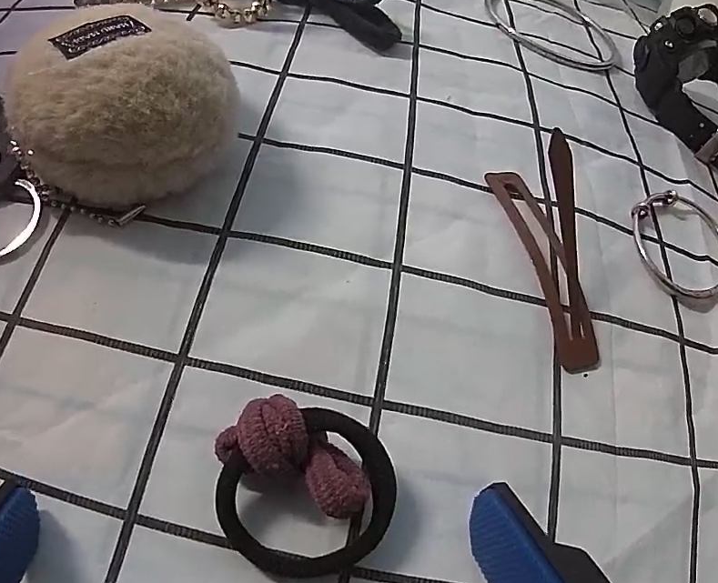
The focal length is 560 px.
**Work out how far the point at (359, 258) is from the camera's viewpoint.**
15.1 cm

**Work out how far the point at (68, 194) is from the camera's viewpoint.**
13.6 cm

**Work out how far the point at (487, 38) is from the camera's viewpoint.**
23.3 cm

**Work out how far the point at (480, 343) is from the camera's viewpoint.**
14.3 cm

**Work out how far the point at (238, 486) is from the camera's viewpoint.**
11.3 cm

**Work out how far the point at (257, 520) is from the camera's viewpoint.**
10.9 cm

